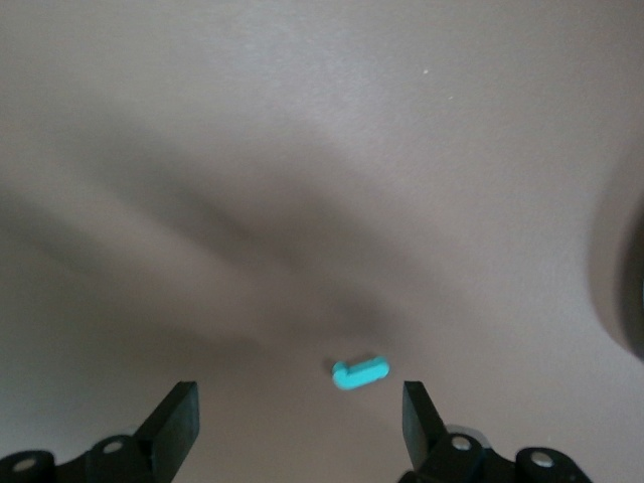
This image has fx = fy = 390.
Q: What's the spatial distance between the spot at pixel (464, 167) and the spot at pixel (360, 462)? [cm] A rough figure will do. Digits only.
A: 20
Q: How far is the spot at pixel (464, 167) from me, looking through this camera? [cm] A rough figure will do. Digits only.
A: 21
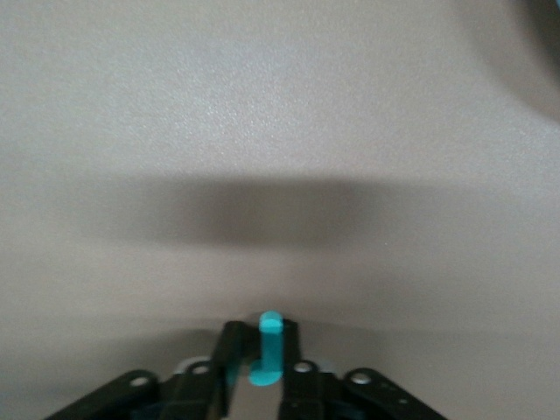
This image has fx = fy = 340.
Q: What's the spatial distance between the spot at pixel (492, 174) and the spot at pixel (213, 24)? [cm] A rough figure will do. Digits only.
A: 14
Q: How far is the spot at pixel (316, 234) from me, looking through this camera? [cm] A rough figure will do. Digits only.
A: 15
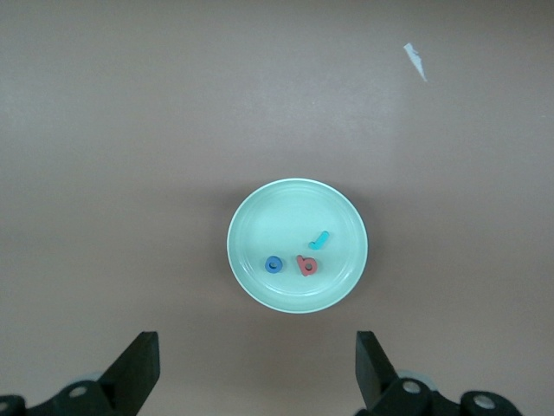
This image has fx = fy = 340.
Q: What's the spatial distance between the spot at pixel (280, 163) and the spot at pixel (81, 145)? [cm] A rough figure will do. Digits only.
A: 30
Q: How far is the spot at pixel (52, 354) from me, looking through this camera? [cm] A rough figure will do. Digits only.
A: 57
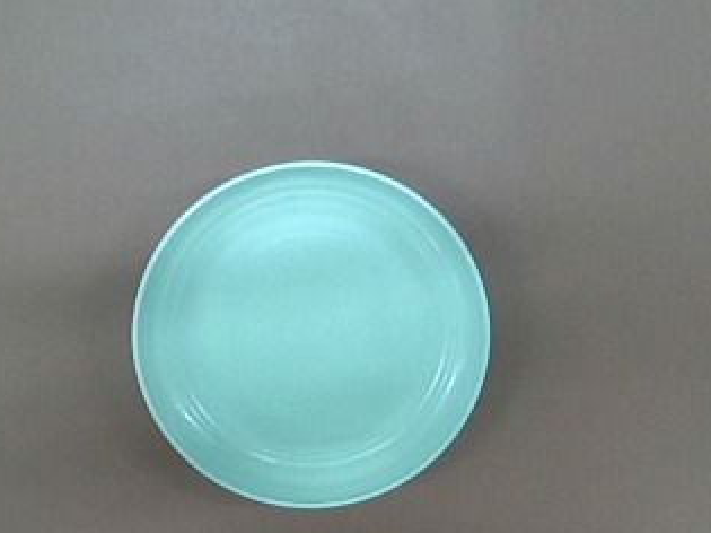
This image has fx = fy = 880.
Q: What's the spatial distance between the spot at pixel (393, 64) and the spot at pixel (475, 109)? [cm] A rough figure will do. Digits only.
A: 5
Q: How far is the spot at pixel (109, 294) from me, looking through this camera? [cm] A rough figure will do. Digits only.
A: 49
